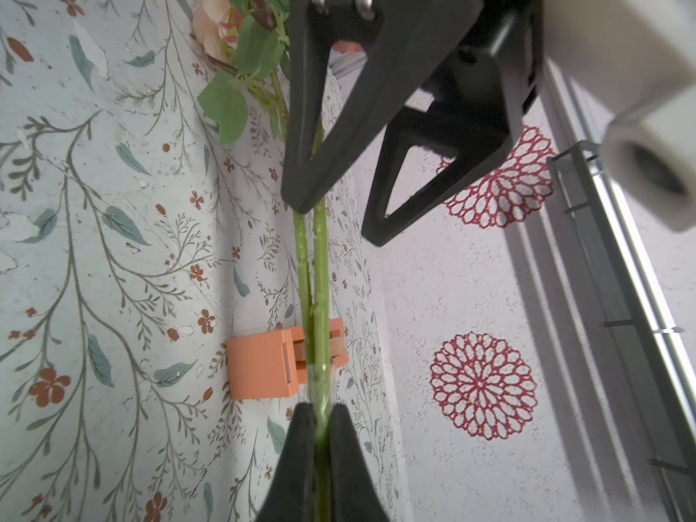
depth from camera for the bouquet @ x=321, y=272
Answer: I'd say 136 mm.
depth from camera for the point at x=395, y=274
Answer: I'd say 649 mm.
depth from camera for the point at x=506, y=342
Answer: I'd say 558 mm.
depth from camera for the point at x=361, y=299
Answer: I'd say 558 mm.
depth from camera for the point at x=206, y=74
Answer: I'd say 273 mm.
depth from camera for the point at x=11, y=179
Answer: I'd say 126 mm.
